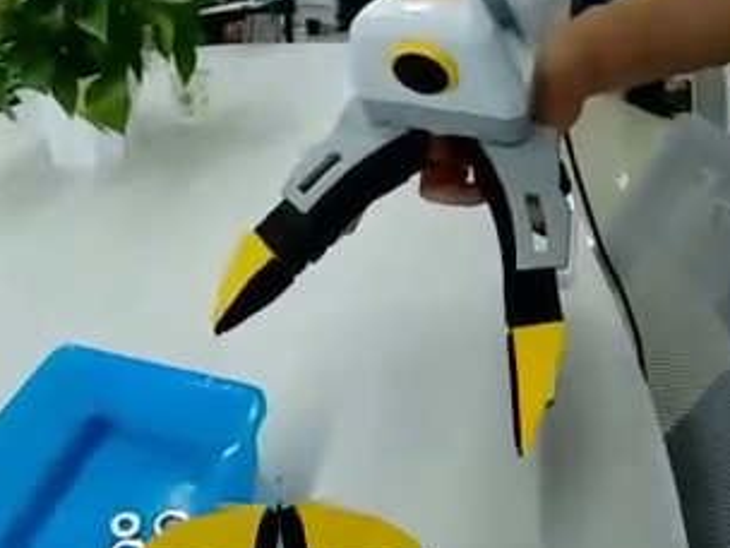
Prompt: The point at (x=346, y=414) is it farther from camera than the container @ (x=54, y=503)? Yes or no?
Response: Yes.

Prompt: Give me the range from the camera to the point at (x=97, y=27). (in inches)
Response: 16.5

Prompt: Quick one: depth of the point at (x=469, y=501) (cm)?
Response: 23.4

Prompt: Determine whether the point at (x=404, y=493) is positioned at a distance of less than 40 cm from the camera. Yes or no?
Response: Yes.

